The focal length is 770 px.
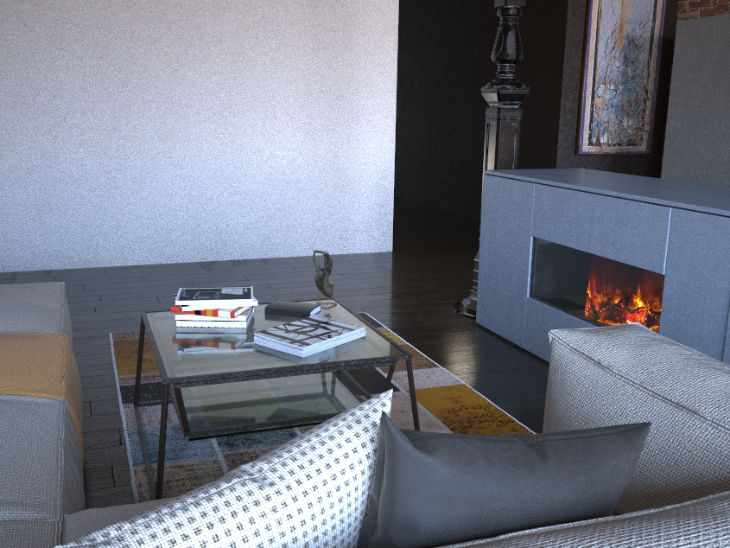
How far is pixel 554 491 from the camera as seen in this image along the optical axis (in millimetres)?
1041

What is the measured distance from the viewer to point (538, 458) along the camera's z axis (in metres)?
1.05

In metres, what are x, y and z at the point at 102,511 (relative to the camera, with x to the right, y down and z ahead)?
(-0.52, 0.47, 1.51)

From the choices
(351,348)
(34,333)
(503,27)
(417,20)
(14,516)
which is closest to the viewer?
(14,516)

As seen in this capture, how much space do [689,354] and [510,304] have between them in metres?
2.21

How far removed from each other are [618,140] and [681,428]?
5775 mm

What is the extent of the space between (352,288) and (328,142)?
1.44 metres

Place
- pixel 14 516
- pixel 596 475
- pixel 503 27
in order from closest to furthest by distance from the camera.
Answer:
pixel 596 475
pixel 14 516
pixel 503 27

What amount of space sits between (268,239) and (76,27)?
1.99 metres

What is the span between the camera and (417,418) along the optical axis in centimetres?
241

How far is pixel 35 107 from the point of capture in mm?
5125

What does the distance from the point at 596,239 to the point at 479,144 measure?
4.86 metres

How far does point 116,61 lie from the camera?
5.24 metres

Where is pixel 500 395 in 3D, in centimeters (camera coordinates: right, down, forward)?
(56, 50, 318)

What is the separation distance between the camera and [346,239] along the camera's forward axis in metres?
6.12

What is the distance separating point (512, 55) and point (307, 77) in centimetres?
204

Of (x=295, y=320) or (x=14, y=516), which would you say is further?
(x=295, y=320)

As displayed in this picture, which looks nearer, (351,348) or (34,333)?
(351,348)

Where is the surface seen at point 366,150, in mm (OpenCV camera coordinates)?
(12, -965, 6021)

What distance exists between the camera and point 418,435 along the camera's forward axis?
1004 millimetres

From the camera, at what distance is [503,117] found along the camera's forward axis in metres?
4.19

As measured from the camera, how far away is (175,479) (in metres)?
2.39

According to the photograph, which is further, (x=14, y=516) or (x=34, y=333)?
(x=34, y=333)
